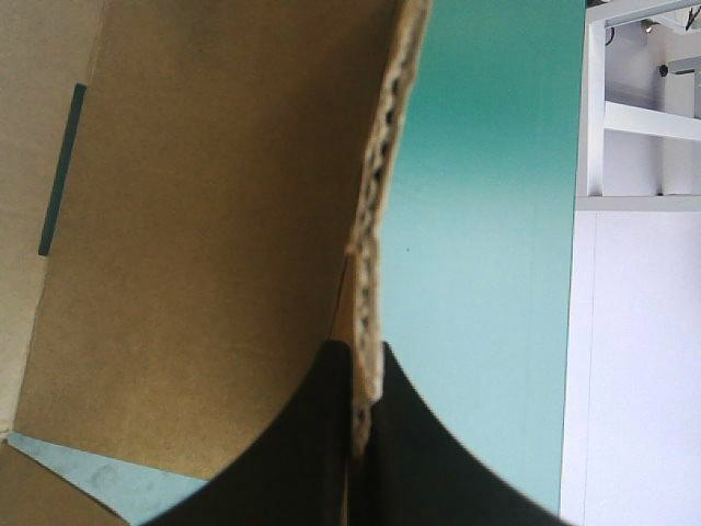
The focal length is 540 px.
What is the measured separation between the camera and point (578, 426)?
1337 millimetres

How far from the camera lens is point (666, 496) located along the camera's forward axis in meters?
1.669

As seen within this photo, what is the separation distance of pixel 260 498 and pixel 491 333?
313 millimetres

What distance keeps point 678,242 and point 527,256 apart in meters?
1.500

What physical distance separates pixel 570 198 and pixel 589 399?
113.7 centimetres

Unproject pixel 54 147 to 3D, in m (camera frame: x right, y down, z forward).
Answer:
(-0.100, -0.030, 0.184)

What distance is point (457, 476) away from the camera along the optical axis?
7.1 cm

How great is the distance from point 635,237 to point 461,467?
5.150ft

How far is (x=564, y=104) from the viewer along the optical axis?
0.392 metres

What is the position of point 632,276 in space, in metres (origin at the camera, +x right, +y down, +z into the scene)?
(0.756, 0.104, 1.457)

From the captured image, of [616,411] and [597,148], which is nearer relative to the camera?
[597,148]

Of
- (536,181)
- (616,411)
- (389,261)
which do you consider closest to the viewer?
(389,261)

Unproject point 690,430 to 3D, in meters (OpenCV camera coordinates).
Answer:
(1.096, 0.618, 1.752)

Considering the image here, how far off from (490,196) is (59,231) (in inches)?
9.80

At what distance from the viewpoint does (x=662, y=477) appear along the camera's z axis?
1644 mm

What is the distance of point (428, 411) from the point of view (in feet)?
0.293

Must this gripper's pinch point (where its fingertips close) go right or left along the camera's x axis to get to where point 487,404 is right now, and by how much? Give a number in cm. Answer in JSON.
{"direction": "right", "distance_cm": 9.0}

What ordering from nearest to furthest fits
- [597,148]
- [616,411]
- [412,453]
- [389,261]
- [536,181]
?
[412,453] < [389,261] < [536,181] < [597,148] < [616,411]

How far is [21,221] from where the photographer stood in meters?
0.180

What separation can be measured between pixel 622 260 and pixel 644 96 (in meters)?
0.433

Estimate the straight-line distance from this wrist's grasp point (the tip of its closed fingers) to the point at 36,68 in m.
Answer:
0.148

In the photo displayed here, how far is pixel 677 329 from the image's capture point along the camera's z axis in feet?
5.389

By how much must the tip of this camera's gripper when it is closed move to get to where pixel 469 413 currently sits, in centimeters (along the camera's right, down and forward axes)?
(7.5, 8.0, 22.3)

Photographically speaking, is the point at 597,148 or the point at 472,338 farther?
the point at 597,148

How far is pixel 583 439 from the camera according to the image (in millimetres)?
1351

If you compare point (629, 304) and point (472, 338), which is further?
point (629, 304)

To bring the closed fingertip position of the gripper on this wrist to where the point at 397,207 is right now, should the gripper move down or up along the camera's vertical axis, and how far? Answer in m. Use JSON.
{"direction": "up", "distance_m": 0.049}
